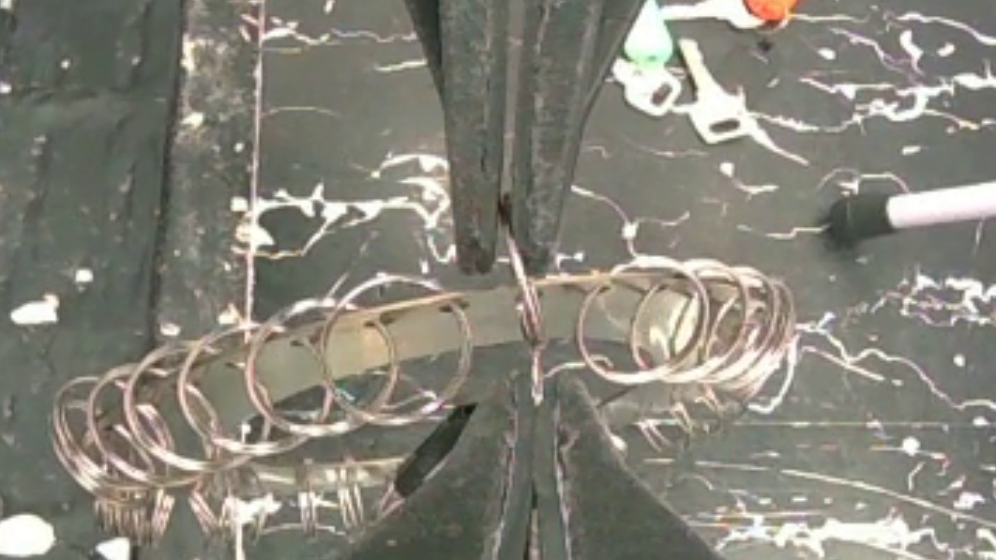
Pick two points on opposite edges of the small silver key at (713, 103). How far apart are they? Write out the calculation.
Physical span ~ 5.3 cm
Edge pixels: (681, 39), (732, 140)
Apparent span = sqrt((732 - 681)**2 + (140 - 39)**2) = 113 px
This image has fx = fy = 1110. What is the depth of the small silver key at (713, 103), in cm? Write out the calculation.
Distance = focal length * physical span / apparent span = 1110 * 5.3 / 113 = 52.1 cm
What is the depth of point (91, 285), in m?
0.387
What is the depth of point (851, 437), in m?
0.434
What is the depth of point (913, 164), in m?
0.504
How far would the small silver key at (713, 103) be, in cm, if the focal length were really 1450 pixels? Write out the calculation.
Distance = focal length * physical span / apparent span = 1450 * 5.3 / 113 = 68.0 cm
